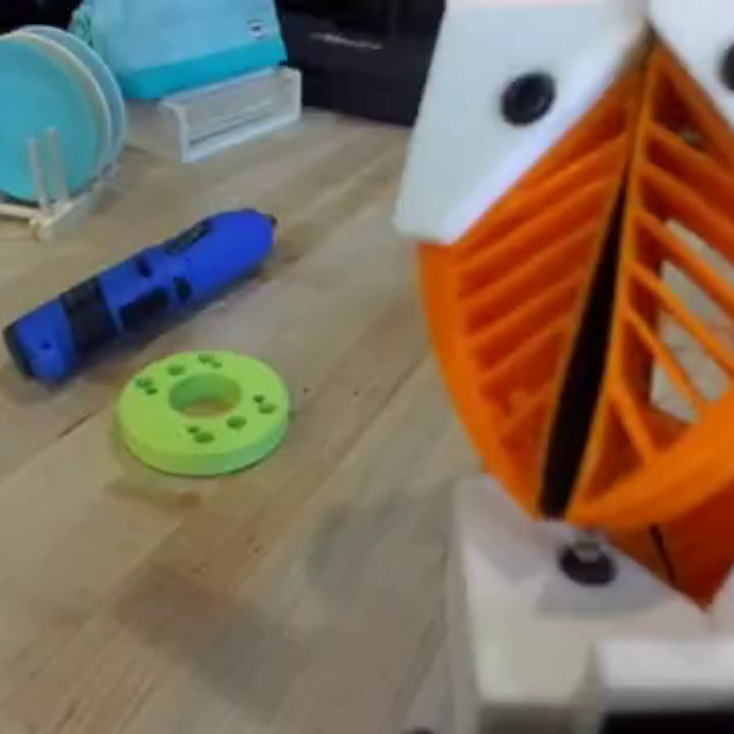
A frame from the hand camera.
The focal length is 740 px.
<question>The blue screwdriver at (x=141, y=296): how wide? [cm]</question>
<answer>4.5 centimetres.</answer>
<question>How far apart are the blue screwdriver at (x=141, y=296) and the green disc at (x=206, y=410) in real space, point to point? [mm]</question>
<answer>92 millimetres.</answer>
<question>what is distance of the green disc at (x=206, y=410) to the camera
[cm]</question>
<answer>41.3 centimetres.</answer>
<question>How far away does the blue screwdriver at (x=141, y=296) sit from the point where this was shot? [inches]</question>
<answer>17.7 inches.</answer>
